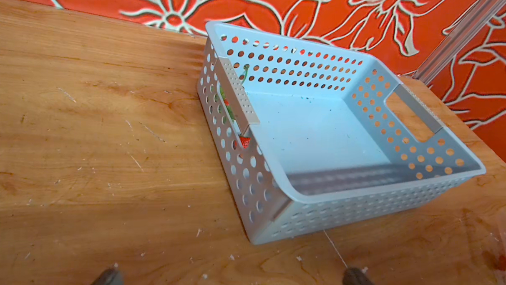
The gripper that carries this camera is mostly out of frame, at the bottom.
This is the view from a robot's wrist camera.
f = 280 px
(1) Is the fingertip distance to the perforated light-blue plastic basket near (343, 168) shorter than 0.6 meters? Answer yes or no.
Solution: Yes
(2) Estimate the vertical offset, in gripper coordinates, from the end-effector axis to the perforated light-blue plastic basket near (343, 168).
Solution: Down 0.118 meters
